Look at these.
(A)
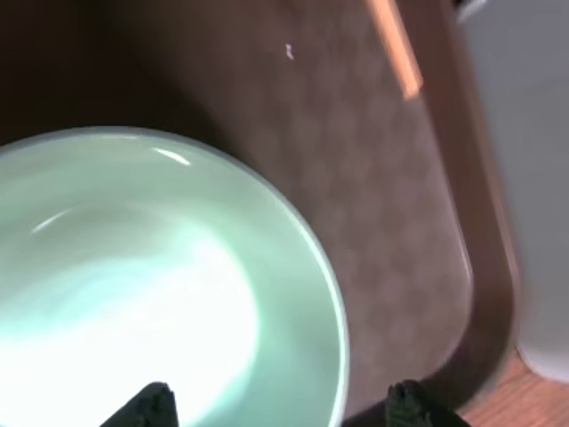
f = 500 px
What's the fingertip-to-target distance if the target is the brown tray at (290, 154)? approx. 11.2 cm
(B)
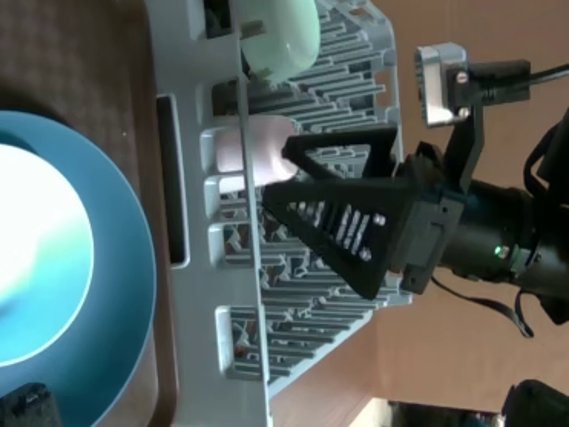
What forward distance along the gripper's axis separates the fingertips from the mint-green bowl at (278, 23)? approx. 44.7 cm
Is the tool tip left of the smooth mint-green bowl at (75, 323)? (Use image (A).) nope
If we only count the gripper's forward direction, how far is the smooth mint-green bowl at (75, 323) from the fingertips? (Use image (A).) approx. 5.2 cm
